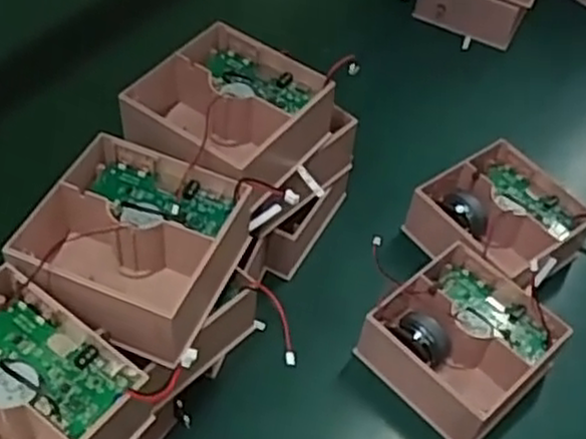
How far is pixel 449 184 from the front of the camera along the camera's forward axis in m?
0.607

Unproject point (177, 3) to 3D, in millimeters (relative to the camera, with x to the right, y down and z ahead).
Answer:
(-122, -227, 824)

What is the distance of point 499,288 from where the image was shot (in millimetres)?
561

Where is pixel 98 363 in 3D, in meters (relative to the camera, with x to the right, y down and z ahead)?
(-0.096, 0.072, 0.389)

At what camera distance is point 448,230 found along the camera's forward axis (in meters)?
0.579

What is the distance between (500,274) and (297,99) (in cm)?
18.7

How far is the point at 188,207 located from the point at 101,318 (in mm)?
81

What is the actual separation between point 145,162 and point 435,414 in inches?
9.75

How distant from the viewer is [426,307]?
0.531m

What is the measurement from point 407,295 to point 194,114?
7.55 inches

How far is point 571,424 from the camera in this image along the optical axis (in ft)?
2.671

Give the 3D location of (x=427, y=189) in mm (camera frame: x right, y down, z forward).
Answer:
(103, -23, 603)

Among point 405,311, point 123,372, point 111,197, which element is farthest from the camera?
point 405,311

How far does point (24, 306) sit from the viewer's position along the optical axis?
401 mm

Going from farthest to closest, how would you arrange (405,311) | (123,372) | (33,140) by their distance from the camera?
(33,140)
(405,311)
(123,372)

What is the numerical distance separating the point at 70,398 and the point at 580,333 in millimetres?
577

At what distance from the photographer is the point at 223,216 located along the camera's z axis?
0.454 meters

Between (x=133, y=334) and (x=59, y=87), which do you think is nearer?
(x=133, y=334)

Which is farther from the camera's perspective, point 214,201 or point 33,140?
point 33,140

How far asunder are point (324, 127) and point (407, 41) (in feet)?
0.980

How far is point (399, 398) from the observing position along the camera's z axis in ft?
1.766

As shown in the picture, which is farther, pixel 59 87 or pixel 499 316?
pixel 59 87

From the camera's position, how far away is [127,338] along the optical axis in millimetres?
422
